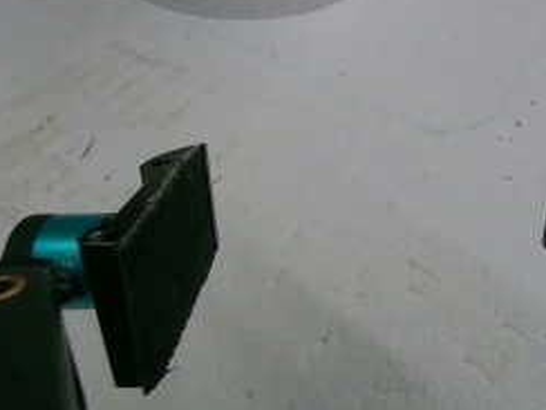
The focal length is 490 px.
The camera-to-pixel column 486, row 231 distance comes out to 17.5 cm.
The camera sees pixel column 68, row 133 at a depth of 22.3 cm.
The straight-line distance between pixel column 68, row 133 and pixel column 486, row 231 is 17.9 cm.
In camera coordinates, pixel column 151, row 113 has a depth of 22.8 cm.
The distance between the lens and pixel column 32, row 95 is 24.1 cm.
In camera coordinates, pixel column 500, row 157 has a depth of 19.8 cm.
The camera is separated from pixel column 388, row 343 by 15.2 cm.
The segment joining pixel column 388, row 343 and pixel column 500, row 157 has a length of 10.0 cm.
